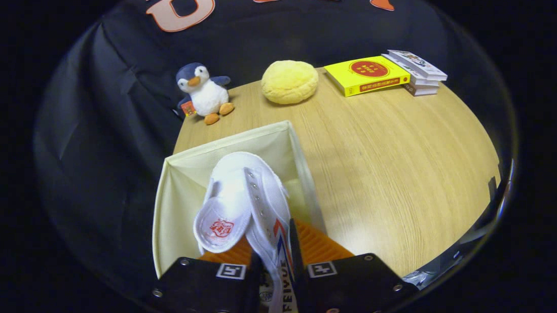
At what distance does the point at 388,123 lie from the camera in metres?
0.349

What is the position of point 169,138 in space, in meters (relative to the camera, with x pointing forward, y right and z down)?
(0.786, -0.610, -0.118)

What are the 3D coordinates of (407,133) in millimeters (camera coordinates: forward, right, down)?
(320, 322, -64)

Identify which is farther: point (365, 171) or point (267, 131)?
point (365, 171)

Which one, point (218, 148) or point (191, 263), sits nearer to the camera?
point (191, 263)

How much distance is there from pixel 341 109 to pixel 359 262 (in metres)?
0.419

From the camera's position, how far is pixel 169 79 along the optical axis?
600 mm

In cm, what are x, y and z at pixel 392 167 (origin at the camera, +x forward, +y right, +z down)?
(28.9, 23.7, 2.7)

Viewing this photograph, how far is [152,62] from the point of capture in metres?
0.481

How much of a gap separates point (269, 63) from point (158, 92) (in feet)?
1.915

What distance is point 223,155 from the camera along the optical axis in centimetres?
20.6

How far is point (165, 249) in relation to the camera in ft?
0.444

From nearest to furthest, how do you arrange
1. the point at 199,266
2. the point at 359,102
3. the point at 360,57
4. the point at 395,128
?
the point at 199,266
the point at 395,128
the point at 359,102
the point at 360,57

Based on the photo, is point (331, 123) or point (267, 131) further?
point (331, 123)

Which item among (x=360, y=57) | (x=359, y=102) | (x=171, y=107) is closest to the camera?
(x=359, y=102)

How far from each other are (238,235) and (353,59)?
2.614ft

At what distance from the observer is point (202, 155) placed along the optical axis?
20.0cm

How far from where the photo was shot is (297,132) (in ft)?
1.287

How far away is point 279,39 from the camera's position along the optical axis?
1.619ft

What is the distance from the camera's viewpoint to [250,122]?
0.449 meters

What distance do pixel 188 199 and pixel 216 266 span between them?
0.615 ft

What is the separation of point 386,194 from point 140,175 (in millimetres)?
1000

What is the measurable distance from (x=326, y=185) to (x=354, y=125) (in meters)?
0.186
